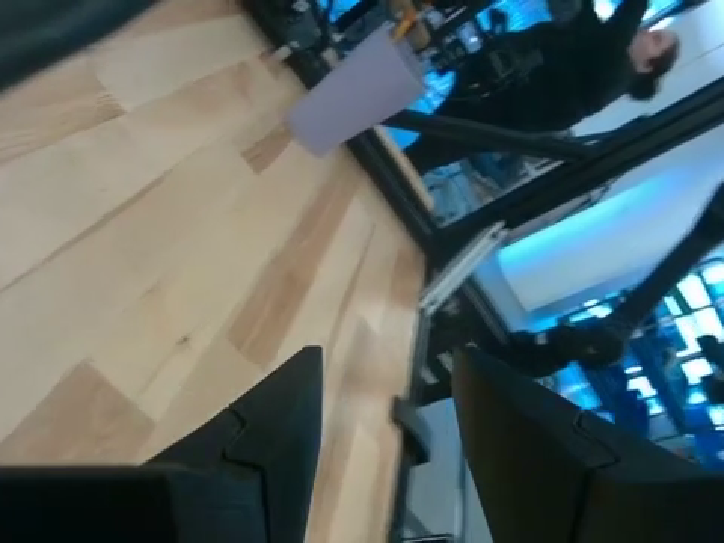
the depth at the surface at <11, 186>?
226 mm.
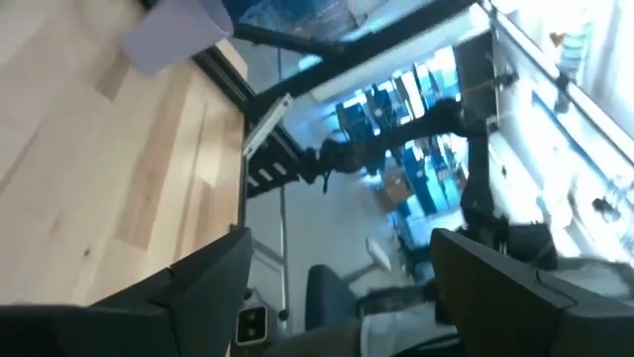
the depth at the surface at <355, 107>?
4678 mm.
